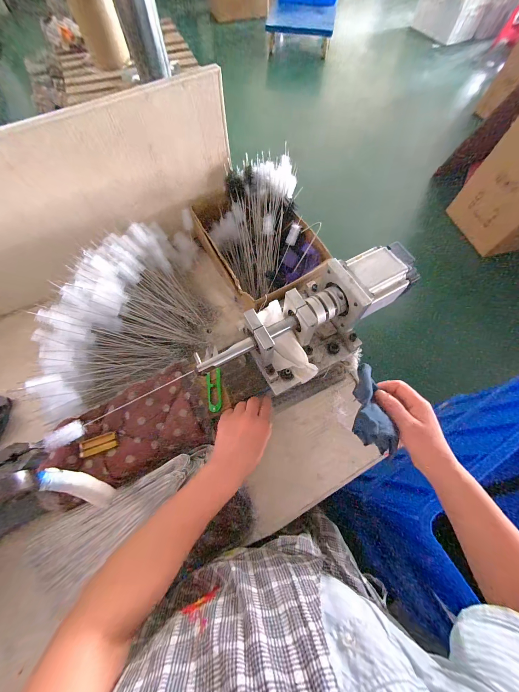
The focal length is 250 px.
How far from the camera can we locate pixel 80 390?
40.8 cm

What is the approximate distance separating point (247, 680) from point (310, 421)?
1.022ft

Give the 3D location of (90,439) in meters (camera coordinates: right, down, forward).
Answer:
(-0.262, 0.145, 0.387)

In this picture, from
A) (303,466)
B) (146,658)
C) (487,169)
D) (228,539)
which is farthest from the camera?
(487,169)

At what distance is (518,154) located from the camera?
1277 millimetres

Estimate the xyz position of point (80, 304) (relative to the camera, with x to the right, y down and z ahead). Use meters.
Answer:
(-0.281, -0.066, 0.394)

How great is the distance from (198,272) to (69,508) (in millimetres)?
477

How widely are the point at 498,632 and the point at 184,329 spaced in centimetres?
52.5

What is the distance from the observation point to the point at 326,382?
0.48 metres

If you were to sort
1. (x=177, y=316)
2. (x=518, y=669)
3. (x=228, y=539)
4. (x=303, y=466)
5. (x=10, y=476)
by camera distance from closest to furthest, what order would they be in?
(x=518, y=669)
(x=10, y=476)
(x=228, y=539)
(x=303, y=466)
(x=177, y=316)

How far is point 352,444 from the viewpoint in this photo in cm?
42.6

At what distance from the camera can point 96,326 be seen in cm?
42.0

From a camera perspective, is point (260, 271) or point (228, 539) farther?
point (260, 271)

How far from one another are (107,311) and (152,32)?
2.43 meters

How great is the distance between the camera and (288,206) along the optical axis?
50.8 cm

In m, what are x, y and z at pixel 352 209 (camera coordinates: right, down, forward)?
(0.896, -1.315, 2.408)

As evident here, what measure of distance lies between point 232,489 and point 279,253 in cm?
43.2

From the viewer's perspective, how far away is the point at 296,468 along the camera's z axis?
1.424 ft

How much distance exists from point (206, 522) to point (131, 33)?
2.81m

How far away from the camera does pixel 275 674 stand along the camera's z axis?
7.16 inches

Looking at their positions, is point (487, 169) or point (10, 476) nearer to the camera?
point (10, 476)

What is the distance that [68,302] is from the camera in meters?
0.39
